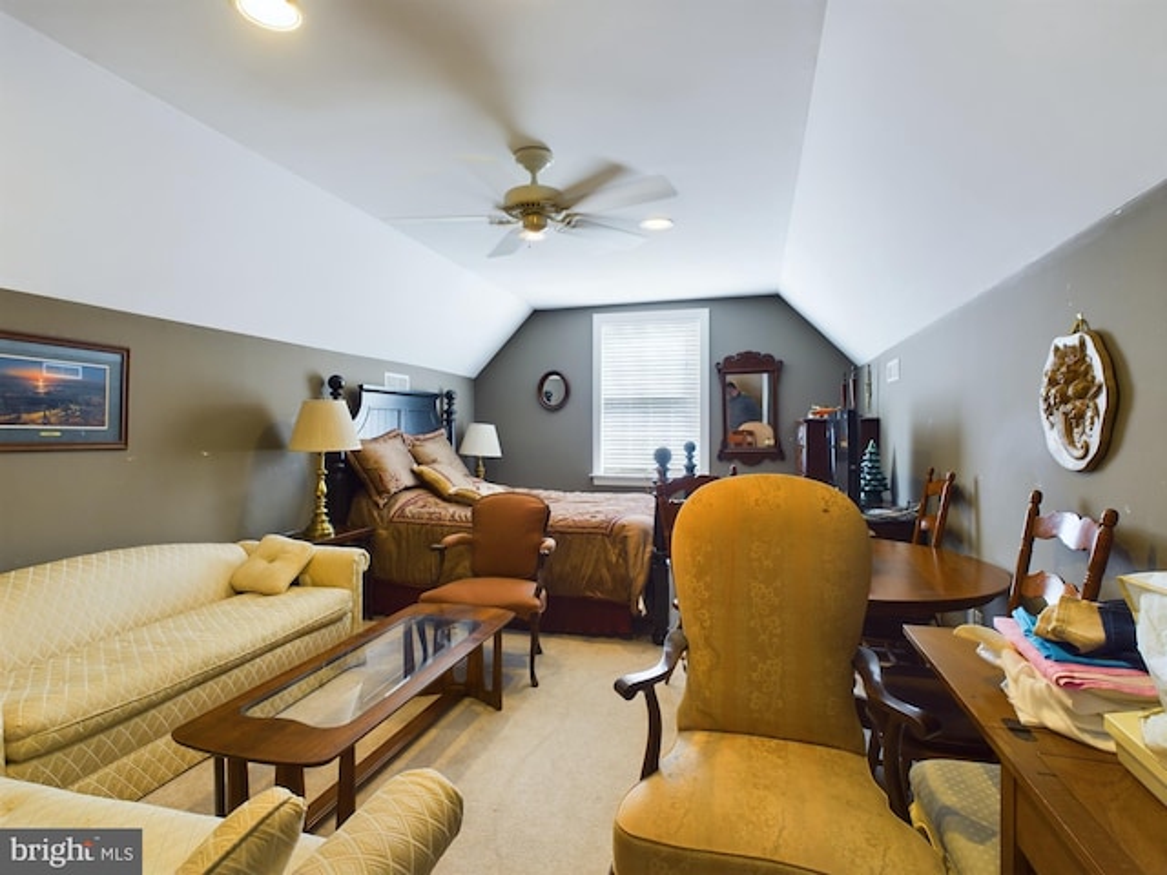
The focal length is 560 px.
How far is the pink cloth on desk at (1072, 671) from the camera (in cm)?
98.2
